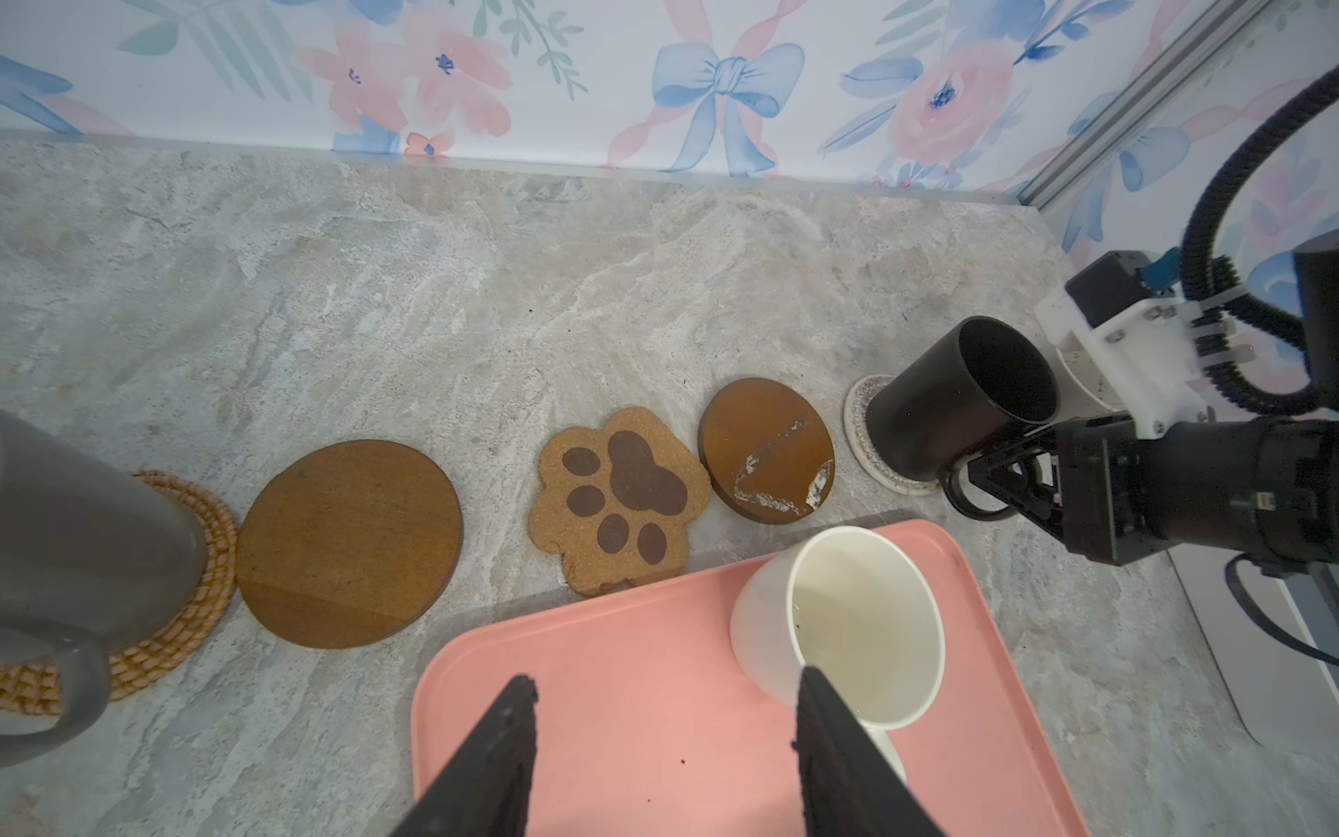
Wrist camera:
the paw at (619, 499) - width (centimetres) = 12.2
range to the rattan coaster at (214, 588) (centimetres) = 23.6
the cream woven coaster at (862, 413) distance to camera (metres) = 0.379
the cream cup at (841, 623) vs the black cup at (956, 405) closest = cream cup
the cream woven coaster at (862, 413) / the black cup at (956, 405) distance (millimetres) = 72
